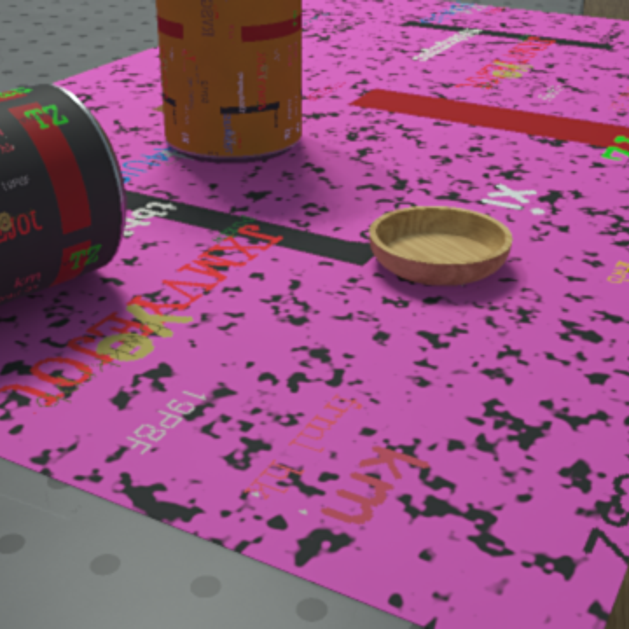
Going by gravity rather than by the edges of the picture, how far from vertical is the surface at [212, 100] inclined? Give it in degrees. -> approx. 0 degrees
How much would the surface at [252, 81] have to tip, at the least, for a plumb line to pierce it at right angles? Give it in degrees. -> approx. 90 degrees
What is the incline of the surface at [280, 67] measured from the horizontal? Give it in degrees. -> approx. 90 degrees
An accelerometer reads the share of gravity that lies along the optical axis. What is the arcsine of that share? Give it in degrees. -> approx. 29 degrees
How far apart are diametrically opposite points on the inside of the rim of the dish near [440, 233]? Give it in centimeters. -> approx. 4.6 cm
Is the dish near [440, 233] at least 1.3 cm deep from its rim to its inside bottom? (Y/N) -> N
